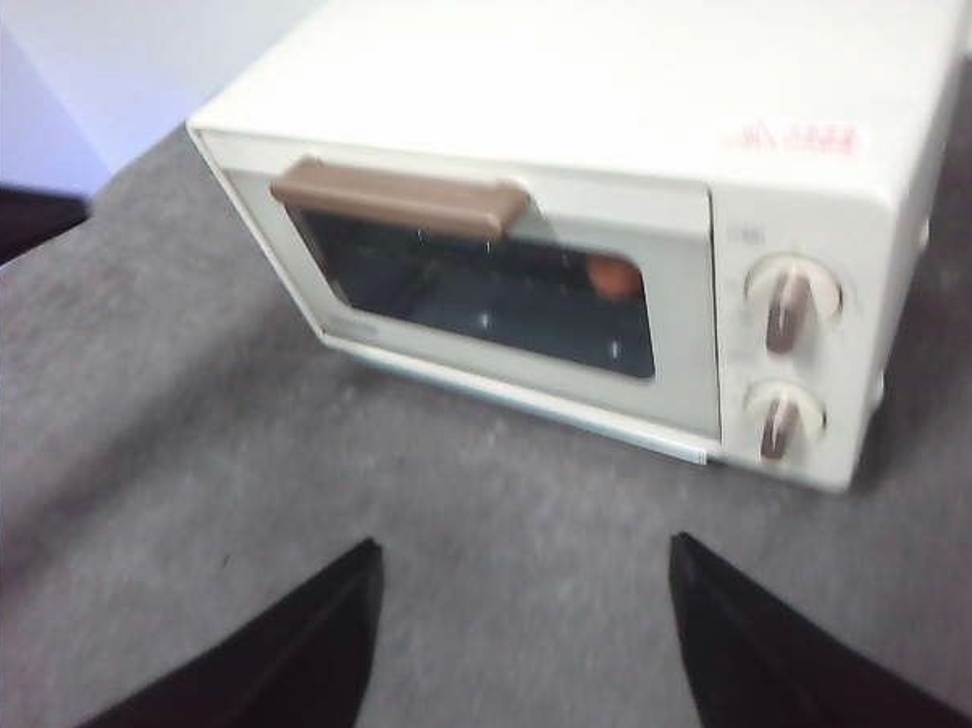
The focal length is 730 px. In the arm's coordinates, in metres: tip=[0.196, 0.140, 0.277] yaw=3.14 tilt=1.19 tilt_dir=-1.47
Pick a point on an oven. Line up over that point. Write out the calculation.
Oven: pixel (606, 194)
Where the gripper would land: below the picture
Offset right in the picture ~ 0.022 m
Offset up in the picture ~ 0.199 m
Picture right, in the arm's axes = (cos(yaw), sin(yaw)) = (cos(3.14), sin(3.14)) = (-1.000, 0.002)
Picture up, in the arm's axes = (-sin(yaw), cos(yaw)) = (-0.002, -1.000)
Move = offset right * picture right + offset up * picture up = 0.022 * (-1.000, 0.002) + 0.199 * (-0.002, -1.000) = (-0.022, -0.199) m
Goal = tip + move = (0.196, 0.140) + (-0.022, -0.199) = (0.174, -0.059) m
Distance to move = sqrt((-0.022)**2 + (-0.199)**2) = 0.200 m
Already lined up (within 0.02 m)? 0.200 >= 0.02, so no
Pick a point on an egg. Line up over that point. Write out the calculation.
Egg: pixel (615, 278)
Where the gripper would land: below the picture
Offset right in the picture ~ 0.018 m
Offset up in the picture ~ 0.230 m
Picture right, in the arm's axes = (cos(yaw), sin(yaw)) = (cos(3.14), sin(3.14)) = (-1.000, 0.002)
Picture up, in the arm's axes = (-sin(yaw), cos(yaw)) = (-0.002, -1.000)
Move = offset right * picture right + offset up * picture up = 0.018 * (-1.000, 0.002) + 0.230 * (-0.002, -1.000) = (-0.018, -0.230) m
Goal = tip + move = (0.196, 0.140) + (-0.018, -0.230) = (0.178, -0.090) m
Distance to move = sqrt((-0.018)**2 + (-0.230)**2) = 0.231 m
Already lined up (within 0.02 m)? 0.231 >= 0.02, so no
